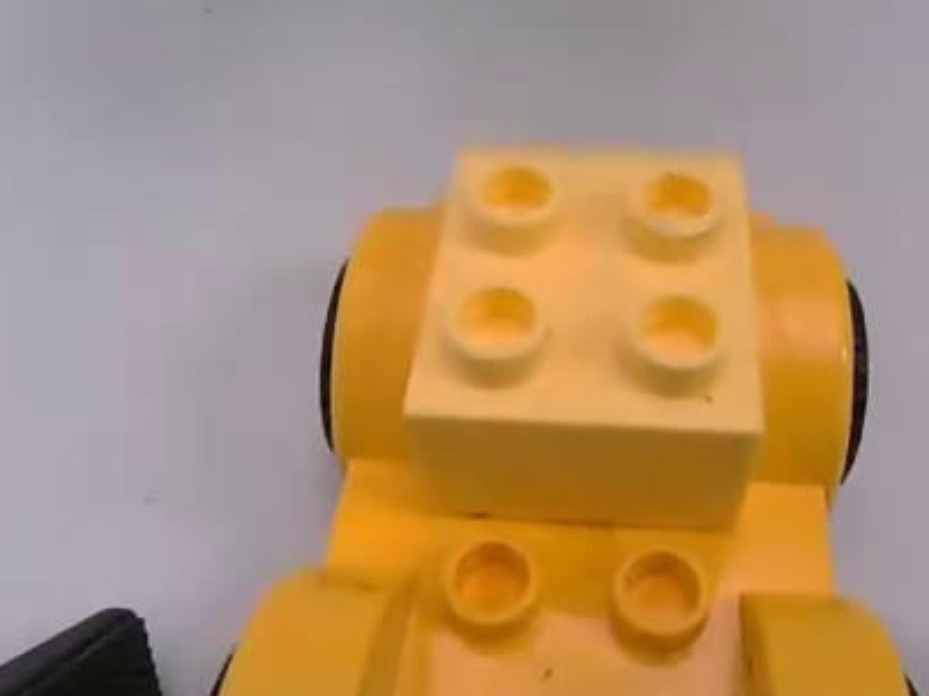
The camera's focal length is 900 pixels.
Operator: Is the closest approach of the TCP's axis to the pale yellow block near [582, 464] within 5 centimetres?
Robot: Yes
